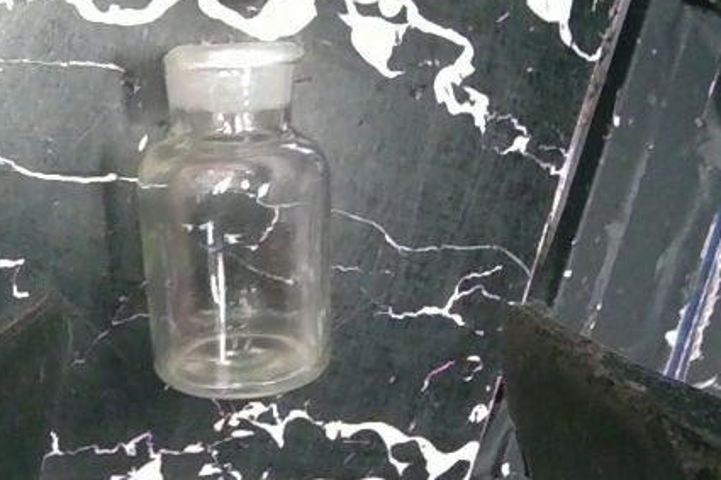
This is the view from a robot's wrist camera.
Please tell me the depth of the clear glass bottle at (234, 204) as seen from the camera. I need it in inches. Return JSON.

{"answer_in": 6.5}

